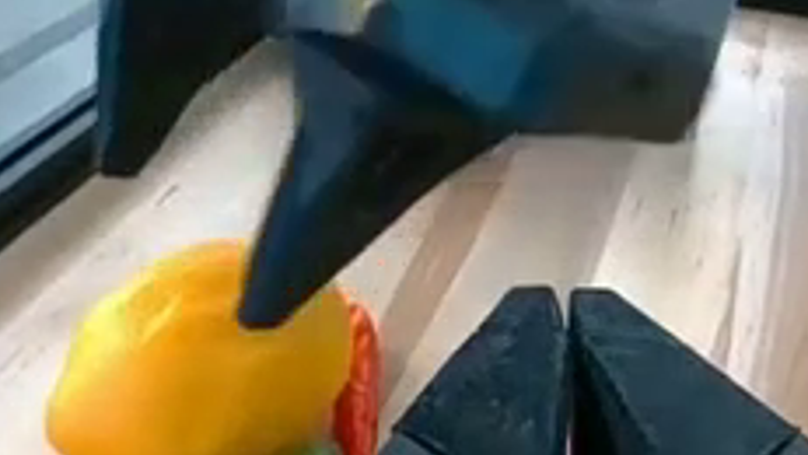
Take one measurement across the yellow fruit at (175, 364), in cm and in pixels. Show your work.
Real span ≈ 6.3 cm
Edges: (86, 321), (323, 435)
Span in the image = √((323 − 86)² + (435 − 321)²) = 263 px
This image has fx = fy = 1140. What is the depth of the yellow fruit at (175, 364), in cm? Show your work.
Depth = focal length × real span ÷ span in the image = 1140 × 6.3 ÷ 263 = 27.3 cm
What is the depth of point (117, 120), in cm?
27.7
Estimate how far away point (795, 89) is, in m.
0.538
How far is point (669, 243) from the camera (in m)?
0.406
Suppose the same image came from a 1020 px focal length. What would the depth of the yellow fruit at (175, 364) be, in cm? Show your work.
Depth = focal length × real span ÷ span in the image = 1020 × 6.3 ÷ 263 = 24.4 cm
